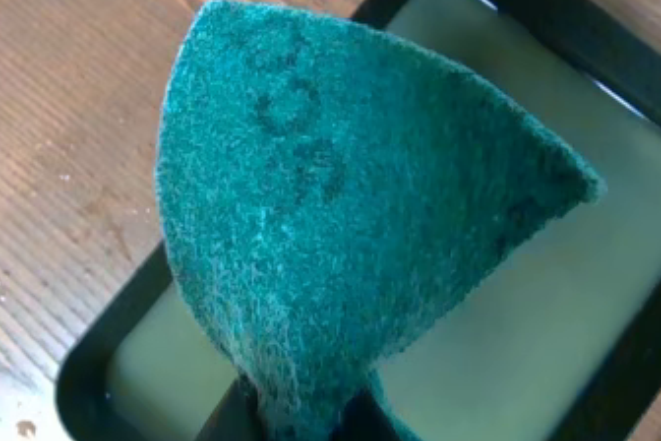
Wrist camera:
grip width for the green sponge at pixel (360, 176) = 4.9 cm
